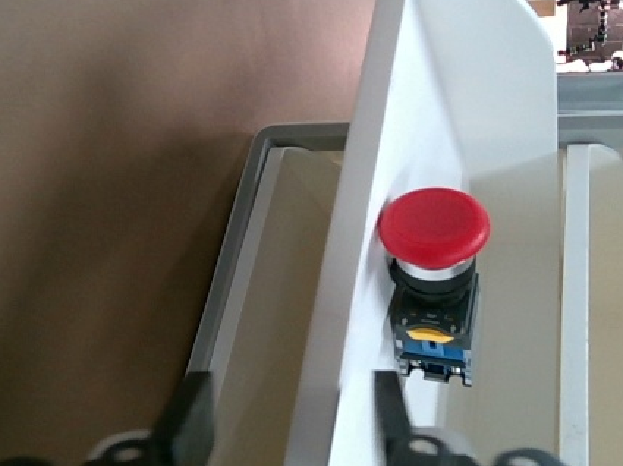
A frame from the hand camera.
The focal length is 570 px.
1. Say how far the tool tip is from the red-capped button located at (434,227). Give it in centimetres.
7.6 centimetres
